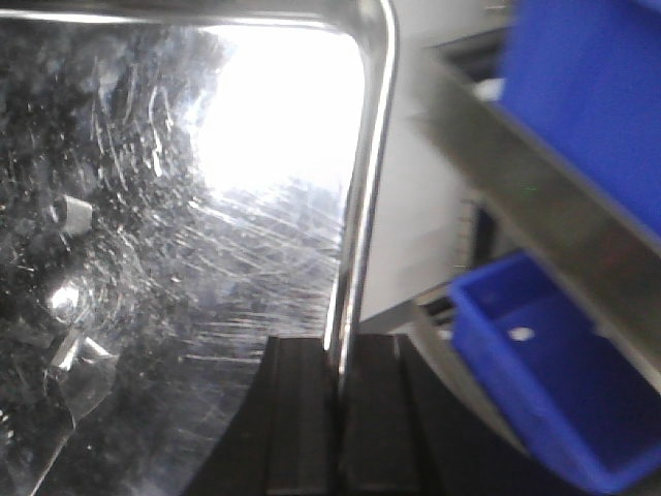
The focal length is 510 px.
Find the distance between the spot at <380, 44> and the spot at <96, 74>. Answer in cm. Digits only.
9.1
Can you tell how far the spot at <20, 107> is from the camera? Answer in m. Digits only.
0.166
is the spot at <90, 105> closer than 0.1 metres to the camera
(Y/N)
N
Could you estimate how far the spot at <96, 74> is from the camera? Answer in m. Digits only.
0.166
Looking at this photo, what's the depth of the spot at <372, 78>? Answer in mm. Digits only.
152
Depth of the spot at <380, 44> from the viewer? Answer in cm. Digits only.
14.8
